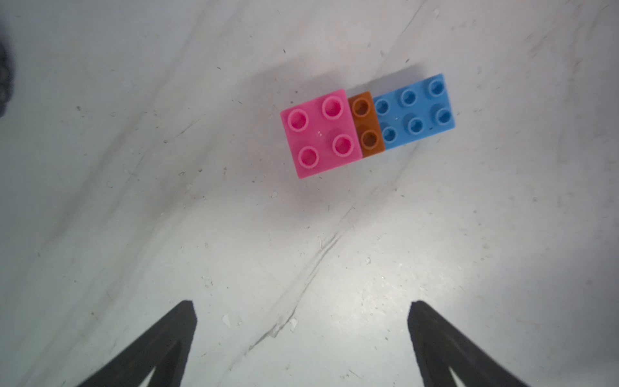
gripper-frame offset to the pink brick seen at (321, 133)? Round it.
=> 1 centimeter right / 6 centimeters up / 4 centimeters forward
